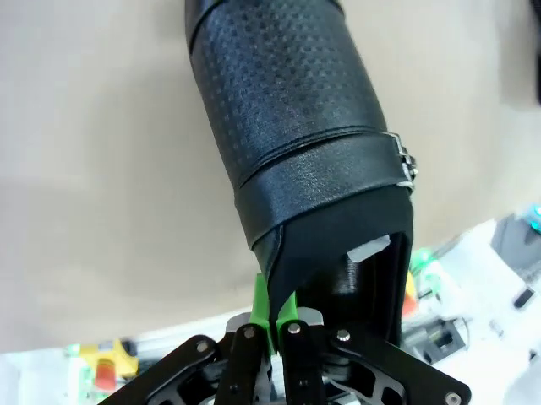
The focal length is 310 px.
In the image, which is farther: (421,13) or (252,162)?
(421,13)

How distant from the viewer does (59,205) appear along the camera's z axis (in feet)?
0.593

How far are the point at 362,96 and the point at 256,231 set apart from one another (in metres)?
0.065

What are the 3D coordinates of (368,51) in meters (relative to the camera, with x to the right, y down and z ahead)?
(0.066, -0.106, 0.182)

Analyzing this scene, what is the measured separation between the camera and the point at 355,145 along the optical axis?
0.103 m

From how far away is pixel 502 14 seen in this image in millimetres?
181

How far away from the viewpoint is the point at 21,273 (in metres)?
0.196

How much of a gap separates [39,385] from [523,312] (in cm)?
80.7

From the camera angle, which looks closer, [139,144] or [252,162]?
[252,162]

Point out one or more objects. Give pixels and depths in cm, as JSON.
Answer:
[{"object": "black shoe", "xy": [287, 110], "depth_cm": 10.4}]

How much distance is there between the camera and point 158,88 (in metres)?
0.163

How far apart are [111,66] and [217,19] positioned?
0.269 ft

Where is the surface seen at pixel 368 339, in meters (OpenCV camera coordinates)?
(0.033, 0.044, 0.092)

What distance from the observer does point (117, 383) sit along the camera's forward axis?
374mm

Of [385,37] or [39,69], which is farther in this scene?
[385,37]

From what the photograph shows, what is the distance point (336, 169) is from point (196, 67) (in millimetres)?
76

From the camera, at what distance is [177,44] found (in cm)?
15.3

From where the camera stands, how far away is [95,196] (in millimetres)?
186
